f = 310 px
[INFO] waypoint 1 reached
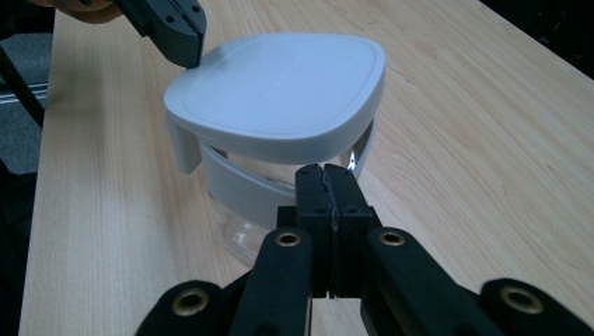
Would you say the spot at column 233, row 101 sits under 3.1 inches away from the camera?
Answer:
No.
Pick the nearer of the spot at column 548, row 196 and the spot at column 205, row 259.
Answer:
The spot at column 205, row 259.
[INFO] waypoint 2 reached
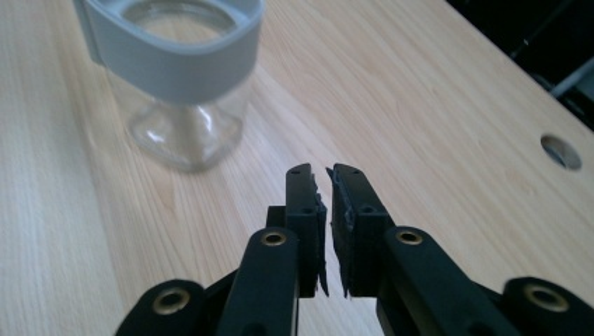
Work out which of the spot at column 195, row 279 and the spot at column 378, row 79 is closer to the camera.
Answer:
I'd say the spot at column 195, row 279.
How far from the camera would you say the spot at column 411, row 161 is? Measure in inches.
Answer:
About 10.6 inches from the camera.
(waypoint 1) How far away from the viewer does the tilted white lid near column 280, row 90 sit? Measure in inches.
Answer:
About 4.7 inches from the camera.
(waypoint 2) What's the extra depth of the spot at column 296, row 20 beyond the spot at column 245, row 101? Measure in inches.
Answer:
The spot at column 296, row 20 is 3.3 inches farther back.
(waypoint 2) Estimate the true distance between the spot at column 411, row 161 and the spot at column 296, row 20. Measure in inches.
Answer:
About 8.1 inches, straight-line.
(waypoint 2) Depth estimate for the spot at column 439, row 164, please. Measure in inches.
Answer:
Looks like 10.9 inches.
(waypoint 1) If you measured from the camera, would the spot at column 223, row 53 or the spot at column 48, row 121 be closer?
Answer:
Going with the spot at column 223, row 53.
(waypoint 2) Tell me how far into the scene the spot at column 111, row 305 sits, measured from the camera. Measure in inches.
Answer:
6.3 inches.
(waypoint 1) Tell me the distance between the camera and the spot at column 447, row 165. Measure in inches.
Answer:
Estimated at 10.6 inches.
